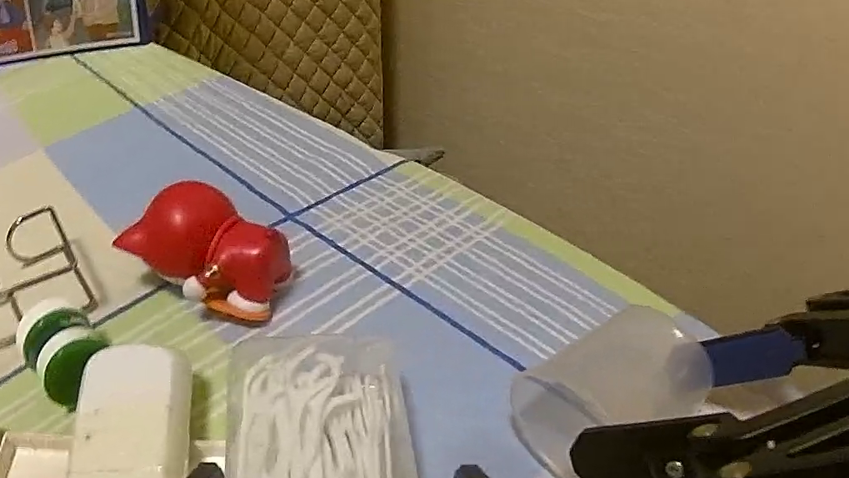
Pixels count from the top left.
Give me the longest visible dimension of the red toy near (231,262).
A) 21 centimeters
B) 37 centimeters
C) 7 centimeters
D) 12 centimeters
C)
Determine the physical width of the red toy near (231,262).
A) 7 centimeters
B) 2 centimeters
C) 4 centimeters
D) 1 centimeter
C)
